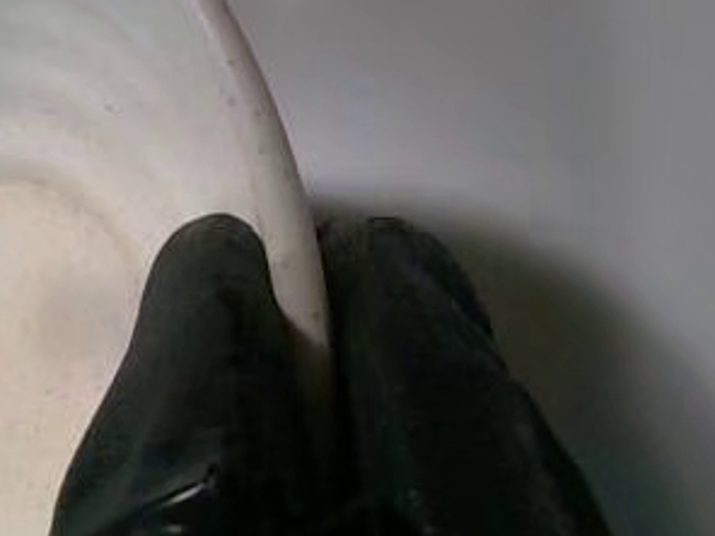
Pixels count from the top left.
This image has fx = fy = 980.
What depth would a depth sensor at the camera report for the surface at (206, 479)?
63 millimetres
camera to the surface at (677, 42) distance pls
162 millimetres
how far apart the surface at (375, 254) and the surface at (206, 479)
25 millimetres
